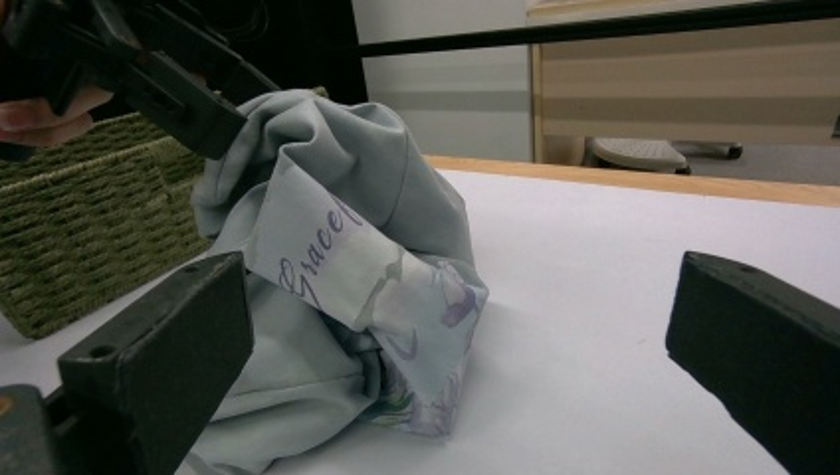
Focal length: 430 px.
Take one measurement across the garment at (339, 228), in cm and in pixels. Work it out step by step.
Actual span ≈ 16.5 cm
Endpoints: (335, 431), (342, 107)
Span in pixels = √((342 - 335)² + (431 - 107)²) = 324 px
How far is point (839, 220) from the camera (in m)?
0.334
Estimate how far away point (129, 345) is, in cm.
5.9
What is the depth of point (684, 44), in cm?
125.3
